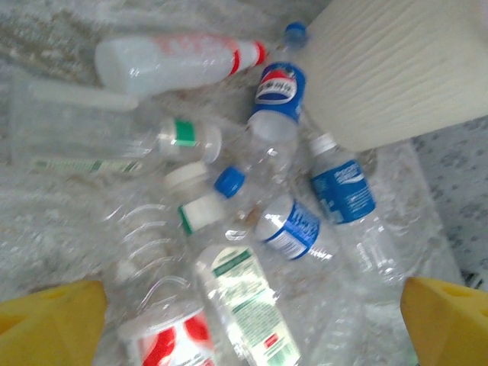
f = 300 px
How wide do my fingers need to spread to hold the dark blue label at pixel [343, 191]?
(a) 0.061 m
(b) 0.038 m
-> a
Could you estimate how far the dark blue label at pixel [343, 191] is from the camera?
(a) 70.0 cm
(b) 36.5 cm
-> b
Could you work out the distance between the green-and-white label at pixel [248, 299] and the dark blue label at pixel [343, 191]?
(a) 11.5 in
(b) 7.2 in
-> b
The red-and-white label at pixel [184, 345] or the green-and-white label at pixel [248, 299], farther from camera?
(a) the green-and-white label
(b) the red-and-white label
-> a
